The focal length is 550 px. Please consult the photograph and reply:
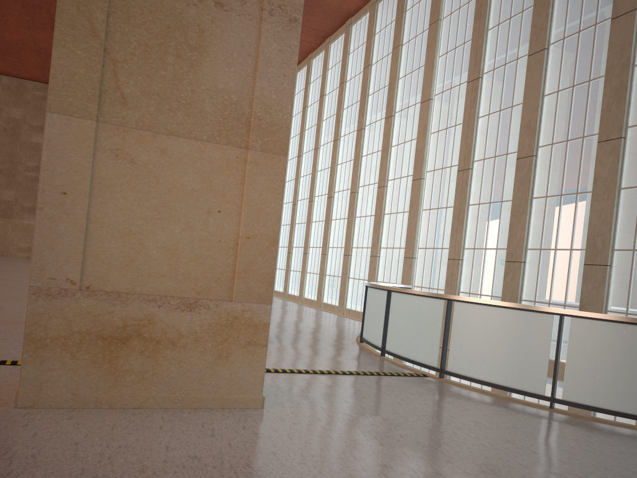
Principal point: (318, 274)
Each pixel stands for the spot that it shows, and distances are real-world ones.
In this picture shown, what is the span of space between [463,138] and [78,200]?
17824 mm

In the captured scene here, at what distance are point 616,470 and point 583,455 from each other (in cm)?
52

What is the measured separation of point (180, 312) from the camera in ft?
23.6

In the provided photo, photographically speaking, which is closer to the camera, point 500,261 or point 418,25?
point 500,261

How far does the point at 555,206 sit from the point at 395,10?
646 inches

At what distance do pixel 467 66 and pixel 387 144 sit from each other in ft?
20.2

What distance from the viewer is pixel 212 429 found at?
6506mm

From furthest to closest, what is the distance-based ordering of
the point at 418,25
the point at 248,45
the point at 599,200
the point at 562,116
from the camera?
the point at 418,25
the point at 562,116
the point at 599,200
the point at 248,45

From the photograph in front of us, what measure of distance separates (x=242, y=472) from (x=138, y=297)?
2.82 metres

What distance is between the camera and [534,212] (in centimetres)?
1796

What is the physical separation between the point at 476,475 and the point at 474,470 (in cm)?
13

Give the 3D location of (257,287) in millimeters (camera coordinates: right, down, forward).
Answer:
(-842, 166, 7560)

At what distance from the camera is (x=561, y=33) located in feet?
57.7

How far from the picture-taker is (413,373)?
458 inches

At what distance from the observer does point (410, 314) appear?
12576mm

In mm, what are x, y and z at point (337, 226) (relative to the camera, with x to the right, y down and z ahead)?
(1123, -2854, 32575)

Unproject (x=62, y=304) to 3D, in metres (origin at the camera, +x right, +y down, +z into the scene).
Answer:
(-3.10, 0.36, 6.66)

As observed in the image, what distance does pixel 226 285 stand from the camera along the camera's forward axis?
7430 mm

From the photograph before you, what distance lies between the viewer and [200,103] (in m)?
7.19

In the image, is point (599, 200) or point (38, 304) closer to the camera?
point (38, 304)

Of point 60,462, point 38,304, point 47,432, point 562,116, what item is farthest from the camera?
point 562,116

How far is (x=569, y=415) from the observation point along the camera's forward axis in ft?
30.5

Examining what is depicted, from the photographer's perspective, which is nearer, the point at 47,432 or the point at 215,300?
the point at 47,432
